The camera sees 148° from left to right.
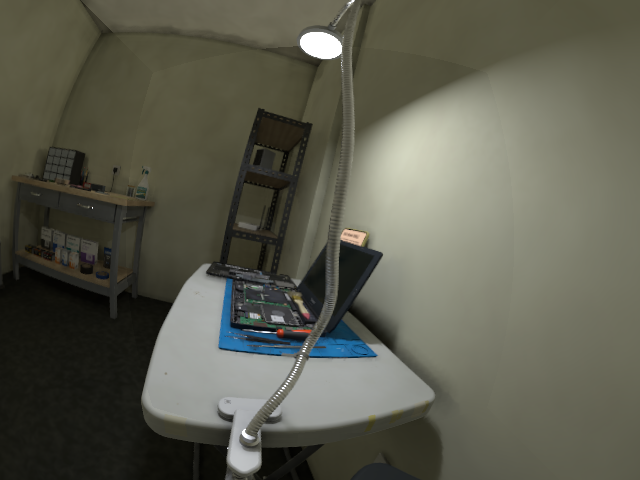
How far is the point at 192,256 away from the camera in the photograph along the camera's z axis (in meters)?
1.91

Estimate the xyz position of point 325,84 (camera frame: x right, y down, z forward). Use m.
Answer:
(0.039, -1.107, 1.522)

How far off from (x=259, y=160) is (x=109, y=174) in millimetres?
1494

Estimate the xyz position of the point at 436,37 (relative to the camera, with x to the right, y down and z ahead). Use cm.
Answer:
(35.7, -62.1, 51.8)

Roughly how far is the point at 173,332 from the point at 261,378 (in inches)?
6.73

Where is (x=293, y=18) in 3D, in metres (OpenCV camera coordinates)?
(-0.206, -1.721, 1.369)

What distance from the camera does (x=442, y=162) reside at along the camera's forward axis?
19.11 inches

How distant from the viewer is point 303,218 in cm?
127.8

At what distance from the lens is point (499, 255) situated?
325 millimetres

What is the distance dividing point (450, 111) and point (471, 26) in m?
0.28

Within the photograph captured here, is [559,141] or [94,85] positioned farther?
[94,85]

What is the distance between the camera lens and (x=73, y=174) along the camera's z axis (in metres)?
1.31

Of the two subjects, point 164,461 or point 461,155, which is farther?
point 164,461

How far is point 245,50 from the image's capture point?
179.0cm

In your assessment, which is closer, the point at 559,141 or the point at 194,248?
the point at 559,141

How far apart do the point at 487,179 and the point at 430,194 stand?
15.5cm

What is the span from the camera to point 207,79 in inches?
68.27

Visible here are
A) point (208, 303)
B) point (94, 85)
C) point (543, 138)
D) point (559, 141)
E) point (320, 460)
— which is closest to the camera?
point (559, 141)

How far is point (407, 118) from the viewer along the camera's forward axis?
2.085 feet

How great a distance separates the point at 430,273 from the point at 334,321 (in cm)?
22.3

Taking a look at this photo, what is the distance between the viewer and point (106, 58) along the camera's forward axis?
4.288ft

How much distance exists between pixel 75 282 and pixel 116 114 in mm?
1487

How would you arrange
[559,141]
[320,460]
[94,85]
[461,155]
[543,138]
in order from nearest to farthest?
1. [559,141]
2. [543,138]
3. [461,155]
4. [320,460]
5. [94,85]
